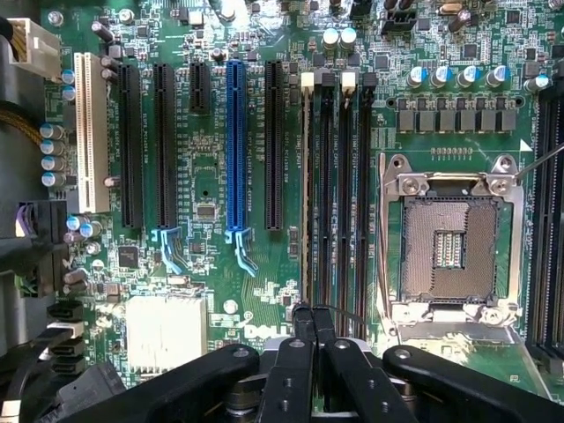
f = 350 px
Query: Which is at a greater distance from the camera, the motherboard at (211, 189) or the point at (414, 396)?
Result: motherboard at (211, 189)
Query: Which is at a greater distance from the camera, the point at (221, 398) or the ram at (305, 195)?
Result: ram at (305, 195)
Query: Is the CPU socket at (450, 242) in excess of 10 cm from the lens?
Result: Yes.
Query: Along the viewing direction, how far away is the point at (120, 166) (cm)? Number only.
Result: 19.3
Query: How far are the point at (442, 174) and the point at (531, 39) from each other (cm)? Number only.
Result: 8.4
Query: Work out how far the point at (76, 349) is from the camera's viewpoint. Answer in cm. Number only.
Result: 20.3
